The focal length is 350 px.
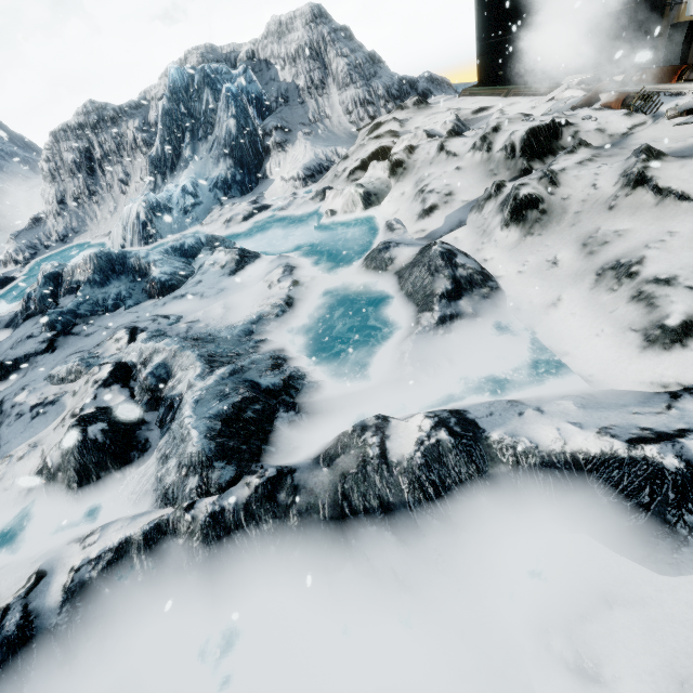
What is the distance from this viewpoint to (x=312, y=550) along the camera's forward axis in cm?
290

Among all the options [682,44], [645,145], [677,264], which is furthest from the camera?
[682,44]

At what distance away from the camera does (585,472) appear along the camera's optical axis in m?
2.69

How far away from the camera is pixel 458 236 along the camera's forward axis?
6355 mm

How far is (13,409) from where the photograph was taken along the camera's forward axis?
18.6ft

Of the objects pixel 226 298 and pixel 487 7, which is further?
pixel 487 7

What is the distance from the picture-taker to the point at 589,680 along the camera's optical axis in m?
2.01

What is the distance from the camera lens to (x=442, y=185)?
729 cm

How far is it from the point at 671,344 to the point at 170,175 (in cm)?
1819

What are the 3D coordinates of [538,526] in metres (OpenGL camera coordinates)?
(1.51, -1.42, -2.72)

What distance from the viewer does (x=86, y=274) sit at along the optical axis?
27.7 ft

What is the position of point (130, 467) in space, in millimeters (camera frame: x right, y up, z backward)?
(-2560, -1430, -4105)

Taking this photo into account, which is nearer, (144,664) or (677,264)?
(144,664)

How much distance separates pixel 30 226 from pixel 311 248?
1827cm

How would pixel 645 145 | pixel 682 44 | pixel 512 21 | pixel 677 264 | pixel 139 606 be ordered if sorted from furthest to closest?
pixel 512 21, pixel 682 44, pixel 645 145, pixel 677 264, pixel 139 606

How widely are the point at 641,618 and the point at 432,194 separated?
7.03 meters

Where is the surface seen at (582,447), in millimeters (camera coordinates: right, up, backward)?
(1866, -802, -2746)

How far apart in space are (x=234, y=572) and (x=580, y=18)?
13.4 m

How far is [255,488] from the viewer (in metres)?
3.26

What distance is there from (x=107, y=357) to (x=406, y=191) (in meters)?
7.25

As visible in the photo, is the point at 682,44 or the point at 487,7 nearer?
the point at 682,44

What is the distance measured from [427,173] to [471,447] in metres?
7.20

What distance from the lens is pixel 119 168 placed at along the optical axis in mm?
18172
